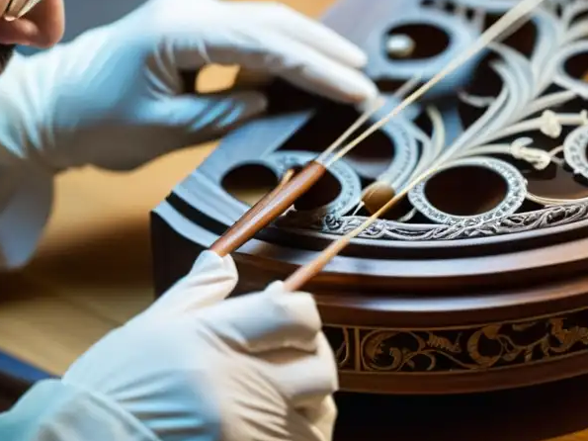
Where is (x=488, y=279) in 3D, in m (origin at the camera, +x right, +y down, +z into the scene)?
(0.12, 0.04, 0.85)

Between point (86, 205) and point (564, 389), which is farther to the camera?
point (86, 205)

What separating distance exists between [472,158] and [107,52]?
31cm

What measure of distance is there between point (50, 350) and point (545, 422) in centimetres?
37

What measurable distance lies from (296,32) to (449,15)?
14 cm

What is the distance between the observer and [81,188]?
1235mm

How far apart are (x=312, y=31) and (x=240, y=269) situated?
232mm

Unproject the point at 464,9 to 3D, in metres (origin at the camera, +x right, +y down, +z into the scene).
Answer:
(0.14, -0.17, 1.12)

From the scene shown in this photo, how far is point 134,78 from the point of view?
106cm

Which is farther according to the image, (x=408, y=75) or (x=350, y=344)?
(x=408, y=75)

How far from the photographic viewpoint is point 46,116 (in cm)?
109

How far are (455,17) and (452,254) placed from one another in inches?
11.8

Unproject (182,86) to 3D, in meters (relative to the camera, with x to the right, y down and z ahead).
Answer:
(-0.09, -0.10, 1.08)

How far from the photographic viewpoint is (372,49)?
1.08m

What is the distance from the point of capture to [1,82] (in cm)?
111

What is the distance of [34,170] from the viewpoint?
1118 millimetres

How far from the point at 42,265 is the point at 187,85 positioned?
19 cm

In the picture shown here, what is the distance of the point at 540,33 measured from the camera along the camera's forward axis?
108 cm

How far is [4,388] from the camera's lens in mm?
1047

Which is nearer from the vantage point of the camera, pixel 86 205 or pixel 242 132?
pixel 242 132

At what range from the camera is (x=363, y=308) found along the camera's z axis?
856 millimetres
